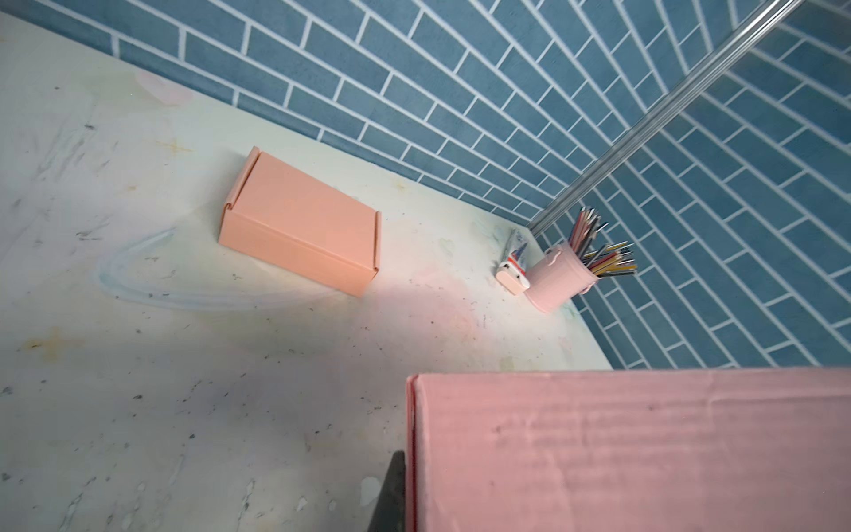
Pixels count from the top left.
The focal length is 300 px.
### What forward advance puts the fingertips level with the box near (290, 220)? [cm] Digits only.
23.4

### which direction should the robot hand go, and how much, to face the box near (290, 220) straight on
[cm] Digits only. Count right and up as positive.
[-11.9, +1.3]

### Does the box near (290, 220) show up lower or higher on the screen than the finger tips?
higher

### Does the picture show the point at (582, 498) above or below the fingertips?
below

